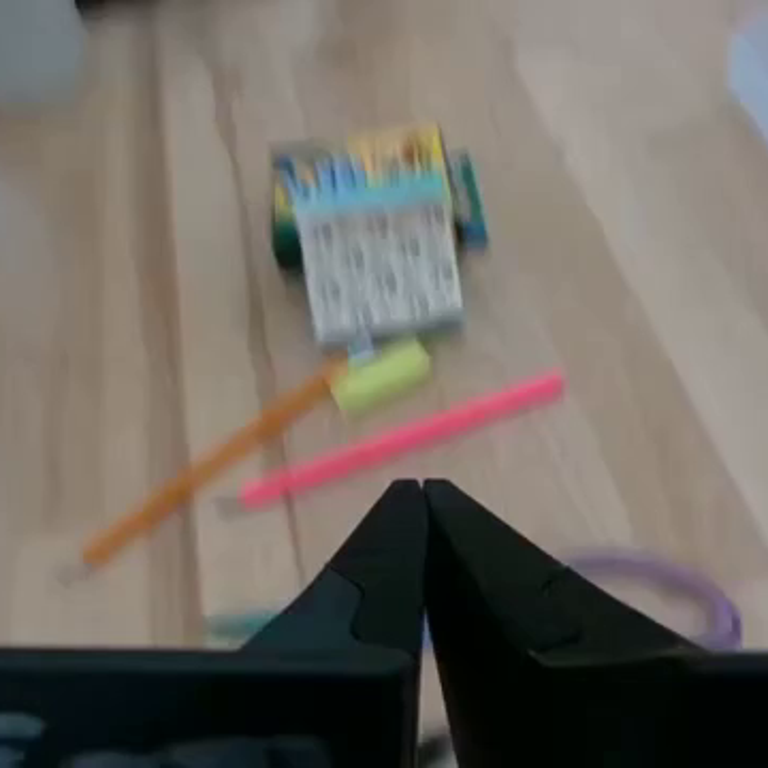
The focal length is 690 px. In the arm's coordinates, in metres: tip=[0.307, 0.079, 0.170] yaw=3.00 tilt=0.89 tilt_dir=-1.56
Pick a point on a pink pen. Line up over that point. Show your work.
Pink pen: at (402, 446)
Spot straight below the gripper: (465, 671)
Error right in the image ≈ -0.022 m
Error up in the image ≈ 0.098 m
Image right, in the arm's axes = (cos(yaw), sin(yaw)) = (cos(3.00), sin(3.00)) = (-0.990, 0.141)
Image up, in the arm's axes = (-sin(yaw), cos(yaw)) = (-0.141, -0.990)
Move = error right × image right + error up × image up = -0.022 × (-0.990, 0.141) + 0.098 × (-0.141, -0.990) = (0.008, -0.100) m
Target = tip + move = (0.307, 0.079) + (0.008, -0.100) = (0.315, -0.021) m
Length of the move = √(0.008² + (-0.100)²) = 0.100 m
Lined up already (within 0.02 m)? 0.100 ≥ 0.02, so no
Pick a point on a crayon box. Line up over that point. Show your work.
Crayon box: at (370, 222)
Spot straight below the gripper: (465, 671)
Error right in the image ≈ -0.030 m
Error up in the image ≈ 0.204 m
Image right, in the arm's axes = (cos(yaw), sin(yaw)) = (cos(3.00), sin(3.00)) = (-0.990, 0.141)
Image up, in the arm's axes = (-sin(yaw), cos(yaw)) = (-0.141, -0.990)
Move = error right × image right + error up × image up = -0.030 × (-0.990, 0.141) + 0.204 × (-0.141, -0.990) = (0.001, -0.206) m
Target = tip + move = (0.307, 0.079) + (0.001, -0.206) = (0.308, -0.127) m
Length of the move = √(0.001² + (-0.206)²) = 0.206 m
Lined up already (within 0.02 m)? 0.206 ≥ 0.02, so no
